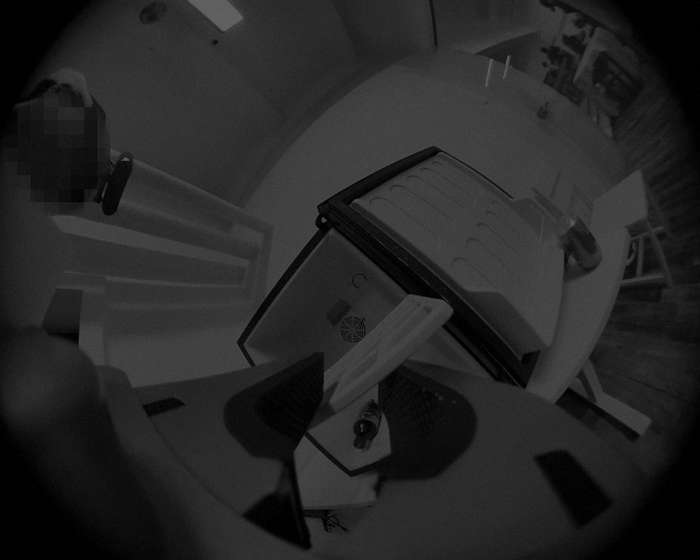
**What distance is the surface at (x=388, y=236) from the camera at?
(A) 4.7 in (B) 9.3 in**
B

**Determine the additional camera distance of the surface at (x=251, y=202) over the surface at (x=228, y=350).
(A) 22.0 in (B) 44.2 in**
A

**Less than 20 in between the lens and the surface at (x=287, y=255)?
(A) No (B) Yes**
A

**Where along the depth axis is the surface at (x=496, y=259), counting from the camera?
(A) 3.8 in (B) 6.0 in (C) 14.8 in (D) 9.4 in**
D

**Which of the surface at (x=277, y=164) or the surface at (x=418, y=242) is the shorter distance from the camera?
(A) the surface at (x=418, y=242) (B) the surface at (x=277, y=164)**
A

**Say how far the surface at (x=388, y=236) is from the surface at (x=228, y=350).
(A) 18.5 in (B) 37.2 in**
B

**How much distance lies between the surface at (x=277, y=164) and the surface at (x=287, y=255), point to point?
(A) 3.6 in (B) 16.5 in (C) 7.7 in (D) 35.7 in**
D

